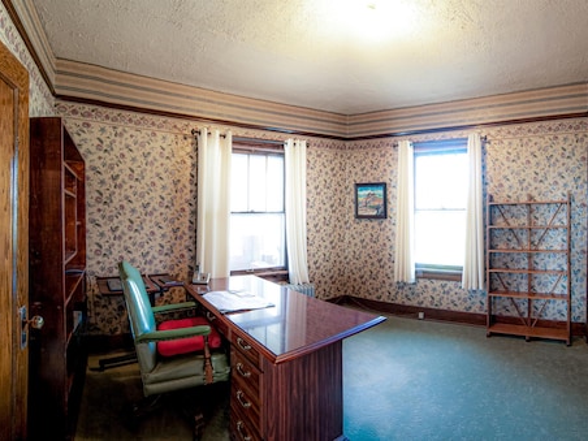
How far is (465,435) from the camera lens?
7.26 feet

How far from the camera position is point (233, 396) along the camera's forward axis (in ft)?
7.33

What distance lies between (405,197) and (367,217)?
0.64 metres

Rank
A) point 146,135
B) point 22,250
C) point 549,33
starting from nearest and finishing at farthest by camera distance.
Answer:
point 22,250 < point 549,33 < point 146,135

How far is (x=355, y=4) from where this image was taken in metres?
2.47

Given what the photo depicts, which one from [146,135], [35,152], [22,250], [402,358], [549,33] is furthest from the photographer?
[146,135]

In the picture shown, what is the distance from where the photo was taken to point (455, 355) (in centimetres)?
344

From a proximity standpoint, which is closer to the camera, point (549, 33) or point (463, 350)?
point (549, 33)

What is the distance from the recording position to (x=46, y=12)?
2.79m

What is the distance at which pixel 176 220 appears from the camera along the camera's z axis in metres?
4.23

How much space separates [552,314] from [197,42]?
4.58 metres

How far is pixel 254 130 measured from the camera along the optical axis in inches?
183

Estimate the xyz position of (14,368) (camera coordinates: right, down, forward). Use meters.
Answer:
(-1.04, 0.56, 1.54)

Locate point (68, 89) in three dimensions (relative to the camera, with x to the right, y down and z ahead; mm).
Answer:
(-2073, -1224, 3724)

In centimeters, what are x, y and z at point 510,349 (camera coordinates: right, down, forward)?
(222, 132, 353)

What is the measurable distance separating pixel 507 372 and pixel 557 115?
281cm

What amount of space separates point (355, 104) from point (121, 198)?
9.61 ft

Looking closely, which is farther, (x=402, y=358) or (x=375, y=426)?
(x=402, y=358)

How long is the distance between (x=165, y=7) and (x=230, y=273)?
112 inches

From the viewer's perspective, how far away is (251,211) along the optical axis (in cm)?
468

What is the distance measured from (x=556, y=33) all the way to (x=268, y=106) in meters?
3.09

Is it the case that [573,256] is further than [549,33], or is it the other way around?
[573,256]

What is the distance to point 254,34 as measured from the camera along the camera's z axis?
2964 millimetres
